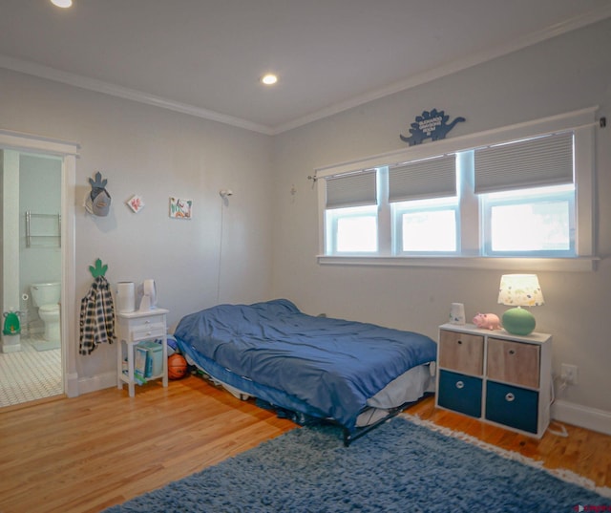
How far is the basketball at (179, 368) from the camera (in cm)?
351.0
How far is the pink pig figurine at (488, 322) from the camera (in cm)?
269.7
